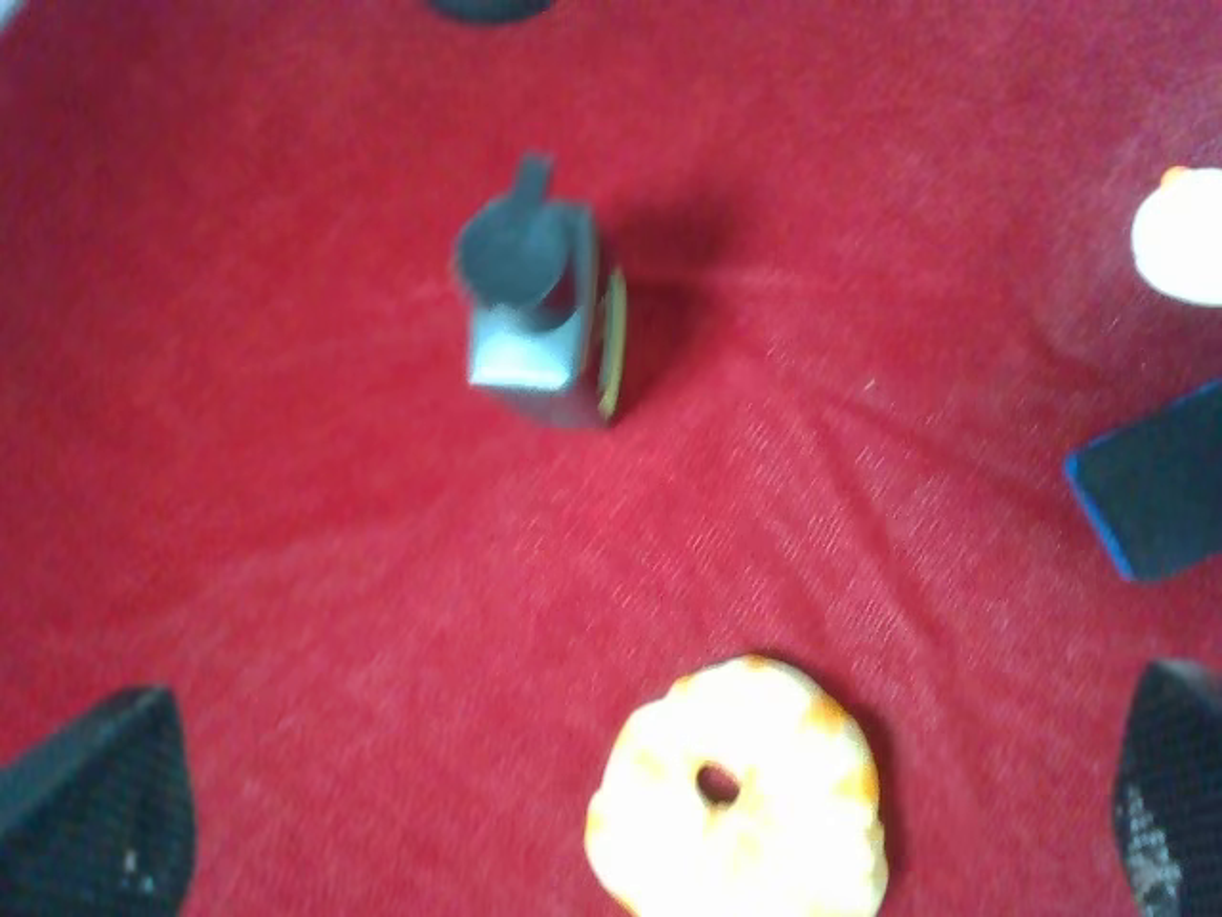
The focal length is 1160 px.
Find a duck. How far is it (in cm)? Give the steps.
Location: (1179, 235)
Endpoints: (1176, 167), (1176, 298)
Span in the image = 298 - 167 = 131 px
Physical span ≈ 4.9 cm
Depth = focal length * physical span / span in the image = 1160 * 4.9 / 131 = 43.4 cm
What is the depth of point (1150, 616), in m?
0.427
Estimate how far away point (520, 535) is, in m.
0.464
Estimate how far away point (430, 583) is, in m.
0.467
